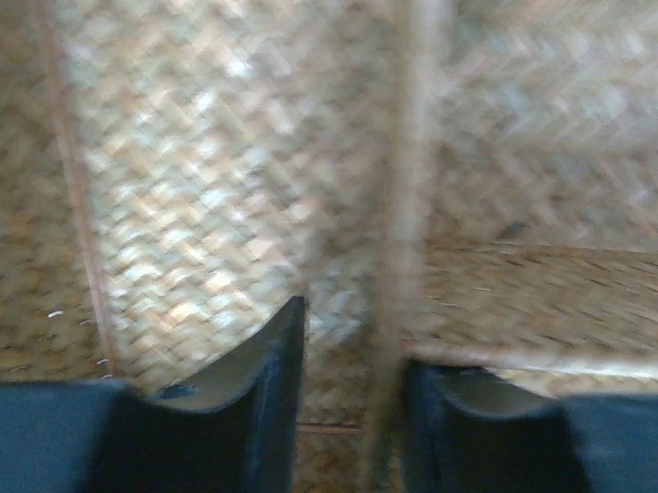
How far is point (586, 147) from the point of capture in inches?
5.00

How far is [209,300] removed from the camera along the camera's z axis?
160 millimetres

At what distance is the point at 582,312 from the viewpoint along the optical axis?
0.11 metres

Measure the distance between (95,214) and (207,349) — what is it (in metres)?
0.06

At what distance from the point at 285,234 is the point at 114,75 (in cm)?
6.8

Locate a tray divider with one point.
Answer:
[398,205]

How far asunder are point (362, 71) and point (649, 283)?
0.10 m

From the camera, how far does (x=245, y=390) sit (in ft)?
0.23

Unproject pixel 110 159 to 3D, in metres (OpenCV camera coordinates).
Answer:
(-0.069, -0.027, 0.141)

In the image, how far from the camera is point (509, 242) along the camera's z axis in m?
0.14

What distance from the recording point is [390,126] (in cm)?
12.9

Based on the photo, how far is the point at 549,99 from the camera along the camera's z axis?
0.402ft

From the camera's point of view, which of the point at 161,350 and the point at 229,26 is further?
the point at 161,350

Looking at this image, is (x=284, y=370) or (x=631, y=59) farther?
(x=631, y=59)

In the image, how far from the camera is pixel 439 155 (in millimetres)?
131

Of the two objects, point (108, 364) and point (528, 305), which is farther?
point (108, 364)

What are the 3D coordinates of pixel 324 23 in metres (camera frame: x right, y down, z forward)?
(-0.001, -0.061, 0.120)

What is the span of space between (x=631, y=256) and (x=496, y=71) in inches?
2.87
